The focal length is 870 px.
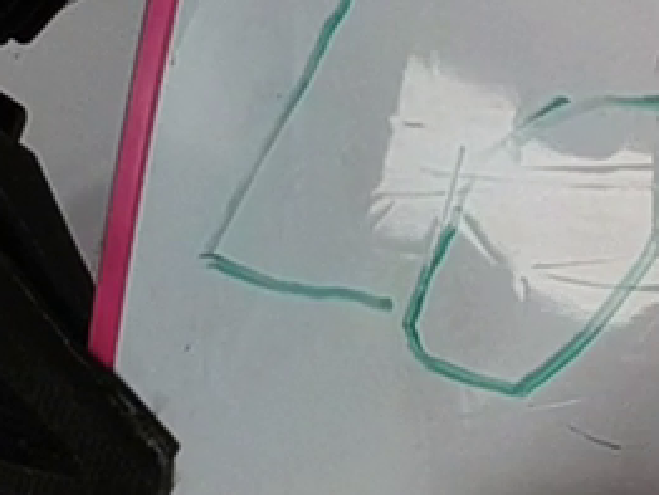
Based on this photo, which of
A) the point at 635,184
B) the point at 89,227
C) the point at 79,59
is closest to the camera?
the point at 635,184

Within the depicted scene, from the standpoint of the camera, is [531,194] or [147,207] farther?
[147,207]

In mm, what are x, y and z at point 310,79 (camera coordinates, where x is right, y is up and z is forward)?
(-3, 25, 129)

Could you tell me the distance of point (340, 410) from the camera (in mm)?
133

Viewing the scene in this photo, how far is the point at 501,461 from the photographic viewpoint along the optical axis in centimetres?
12.3

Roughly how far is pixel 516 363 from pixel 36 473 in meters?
0.088

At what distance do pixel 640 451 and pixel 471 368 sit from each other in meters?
0.027

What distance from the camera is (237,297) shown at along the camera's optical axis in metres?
0.139

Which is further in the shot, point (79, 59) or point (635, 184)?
point (79, 59)

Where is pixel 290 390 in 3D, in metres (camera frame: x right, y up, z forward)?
(-0.006, -0.023, 0.137)

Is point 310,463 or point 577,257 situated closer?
point 577,257

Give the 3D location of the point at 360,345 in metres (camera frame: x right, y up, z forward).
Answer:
(0.005, -0.015, 0.131)

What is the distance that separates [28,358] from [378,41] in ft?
0.256

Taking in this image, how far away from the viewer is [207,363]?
142mm

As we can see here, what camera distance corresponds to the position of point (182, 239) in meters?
0.142

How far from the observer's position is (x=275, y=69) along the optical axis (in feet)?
0.432

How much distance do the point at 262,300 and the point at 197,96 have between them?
34 millimetres

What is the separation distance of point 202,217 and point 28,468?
57mm

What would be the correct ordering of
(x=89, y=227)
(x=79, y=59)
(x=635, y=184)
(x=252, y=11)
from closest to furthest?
(x=635, y=184) → (x=252, y=11) → (x=89, y=227) → (x=79, y=59)

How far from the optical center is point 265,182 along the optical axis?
134 mm

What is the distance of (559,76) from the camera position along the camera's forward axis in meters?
0.114

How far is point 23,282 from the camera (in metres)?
0.149

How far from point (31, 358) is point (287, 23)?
2.76 inches
